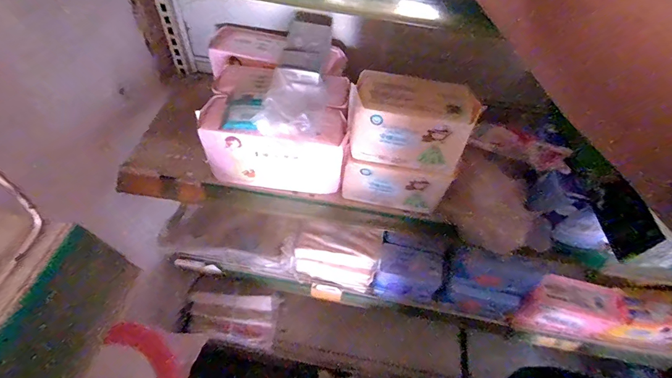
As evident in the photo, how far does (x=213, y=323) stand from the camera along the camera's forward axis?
119.2 centimetres

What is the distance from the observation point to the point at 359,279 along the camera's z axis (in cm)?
94.2

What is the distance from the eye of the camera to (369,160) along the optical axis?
58.7cm

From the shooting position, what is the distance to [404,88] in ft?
1.735

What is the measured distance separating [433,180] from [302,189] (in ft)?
0.765

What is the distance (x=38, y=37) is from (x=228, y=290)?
0.856 m

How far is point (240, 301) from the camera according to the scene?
4.053ft

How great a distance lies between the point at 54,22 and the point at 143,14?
0.508 ft

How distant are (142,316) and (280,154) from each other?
78.4 cm

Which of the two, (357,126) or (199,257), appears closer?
(357,126)

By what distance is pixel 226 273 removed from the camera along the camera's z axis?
1001mm

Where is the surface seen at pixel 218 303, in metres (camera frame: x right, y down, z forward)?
(-0.386, 0.378, 1.212)

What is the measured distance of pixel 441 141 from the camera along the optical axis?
528mm

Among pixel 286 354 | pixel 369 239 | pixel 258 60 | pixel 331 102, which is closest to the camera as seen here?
pixel 331 102

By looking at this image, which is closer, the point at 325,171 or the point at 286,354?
the point at 325,171

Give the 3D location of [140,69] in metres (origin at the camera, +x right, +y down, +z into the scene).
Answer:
(-0.429, -0.262, 0.807)

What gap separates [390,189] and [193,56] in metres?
0.563

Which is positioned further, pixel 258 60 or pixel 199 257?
pixel 199 257

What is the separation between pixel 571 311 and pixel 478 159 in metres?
0.593

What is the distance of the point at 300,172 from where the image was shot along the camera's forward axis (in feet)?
2.081

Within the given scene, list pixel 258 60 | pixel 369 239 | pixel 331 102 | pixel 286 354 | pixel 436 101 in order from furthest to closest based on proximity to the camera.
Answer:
pixel 286 354 > pixel 369 239 > pixel 258 60 > pixel 331 102 > pixel 436 101

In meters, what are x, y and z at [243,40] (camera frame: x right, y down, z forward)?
(-0.189, -0.303, 0.751)

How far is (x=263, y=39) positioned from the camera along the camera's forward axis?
743 mm
